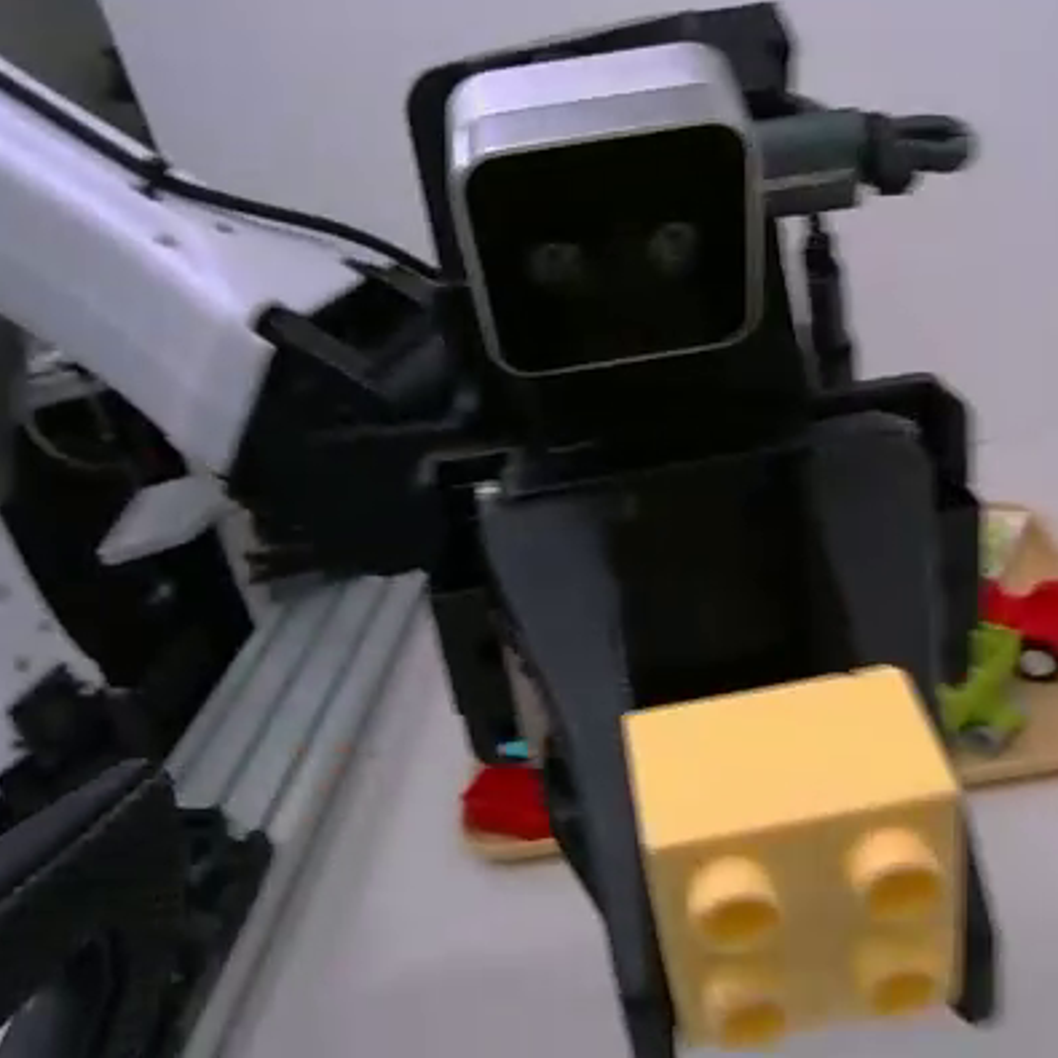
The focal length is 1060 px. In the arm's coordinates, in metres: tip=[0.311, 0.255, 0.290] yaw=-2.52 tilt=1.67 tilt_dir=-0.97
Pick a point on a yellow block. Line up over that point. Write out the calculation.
Yellow block: pixel (802, 845)
Going straight down, the gripper lands at: (658, 924)
Offset right in the picture: about 0.015 m
Offset up in the picture: about 0.005 m
Picture right, in the arm's axes = (cos(yaw), sin(yaw)) = (cos(-2.52), sin(-2.52)) = (-0.813, -0.582)
Picture up, in the arm's axes = (-sin(yaw), cos(yaw)) = (0.582, -0.813)
Move = offset right * picture right + offset up * picture up = 0.015 * (-0.813, -0.582) + 0.005 * (0.582, -0.813) = (-0.009, -0.013) m
New position = tip + move = (0.311, 0.255) + (-0.009, -0.013) = (0.302, 0.242) m
Distance to move = sqrt((-0.009)^2 + (-0.013)^2) = 0.016 m
Lined up already (within 0.02 m)? 0.016 < 0.02, so yes
